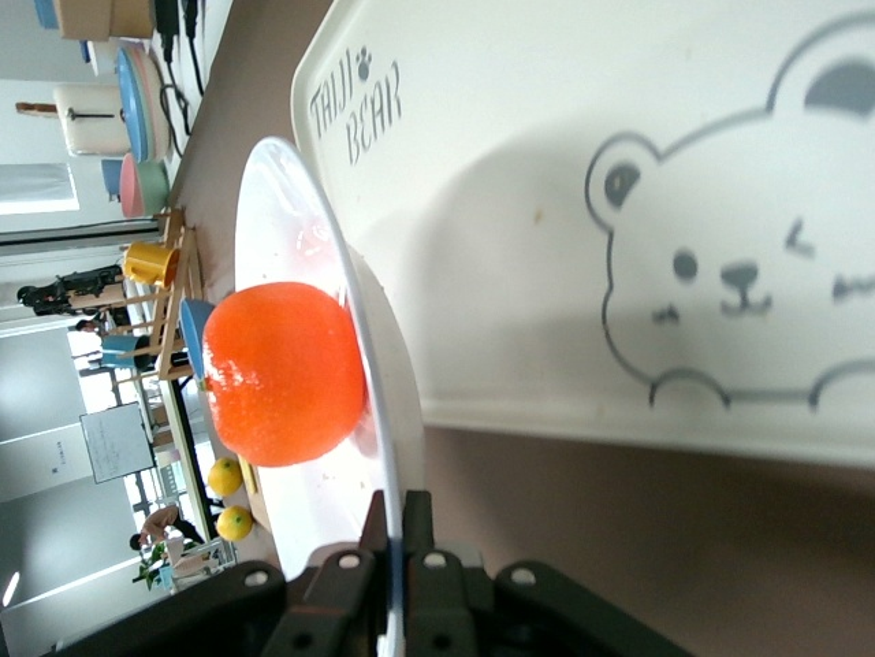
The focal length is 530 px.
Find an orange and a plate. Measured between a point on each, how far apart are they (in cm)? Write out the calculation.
Orange: at (283, 375), depth: about 18.3 cm
Plate: at (290, 238), depth: about 23.1 cm
Difference across the image: about 5.7 cm
Depth difference = 23.1 - 18.3 = 4.8 cm
Distance = sqrt(difference across the image^2 + depth difference^2) = sqrt(5.7^2 + 4.8^2) = 7.5 cm
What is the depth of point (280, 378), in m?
0.18
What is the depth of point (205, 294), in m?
0.92
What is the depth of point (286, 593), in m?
0.11
